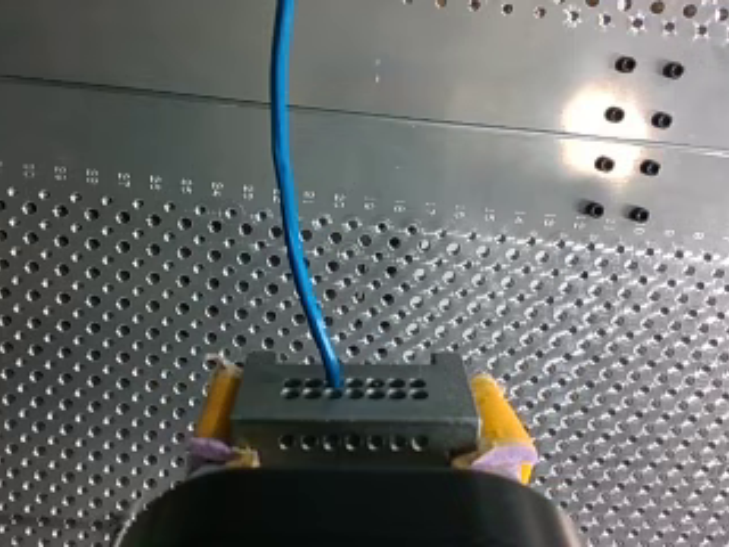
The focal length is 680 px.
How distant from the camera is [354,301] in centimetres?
46.9

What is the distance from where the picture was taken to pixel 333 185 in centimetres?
44.6

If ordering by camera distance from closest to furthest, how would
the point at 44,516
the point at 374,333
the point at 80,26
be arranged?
the point at 80,26
the point at 374,333
the point at 44,516

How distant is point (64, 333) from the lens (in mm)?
469

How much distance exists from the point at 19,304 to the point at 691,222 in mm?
454

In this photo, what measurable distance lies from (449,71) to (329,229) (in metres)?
0.12

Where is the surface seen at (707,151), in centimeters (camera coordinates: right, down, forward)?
(21.9, -7.8, 44.9)

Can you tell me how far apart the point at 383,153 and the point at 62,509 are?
1.166 ft

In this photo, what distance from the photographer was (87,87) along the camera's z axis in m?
0.43

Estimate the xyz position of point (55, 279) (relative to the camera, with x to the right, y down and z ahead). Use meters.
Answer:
(-0.208, 0.004, 0.458)

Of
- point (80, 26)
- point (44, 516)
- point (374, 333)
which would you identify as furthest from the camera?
point (44, 516)

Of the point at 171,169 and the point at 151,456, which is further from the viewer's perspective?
the point at 151,456

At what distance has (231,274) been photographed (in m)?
0.46

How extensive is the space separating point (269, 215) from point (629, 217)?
0.24 m

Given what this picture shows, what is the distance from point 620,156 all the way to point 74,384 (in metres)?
0.40

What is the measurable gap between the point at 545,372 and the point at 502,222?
116 mm

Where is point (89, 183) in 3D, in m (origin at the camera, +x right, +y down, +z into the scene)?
(-0.177, -0.058, 0.440)

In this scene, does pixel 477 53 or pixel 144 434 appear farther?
pixel 144 434

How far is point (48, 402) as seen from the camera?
0.48m

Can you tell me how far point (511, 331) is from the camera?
1.573 ft

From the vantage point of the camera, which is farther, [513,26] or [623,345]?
[623,345]

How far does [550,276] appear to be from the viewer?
469 millimetres

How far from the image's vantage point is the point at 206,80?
1.395ft
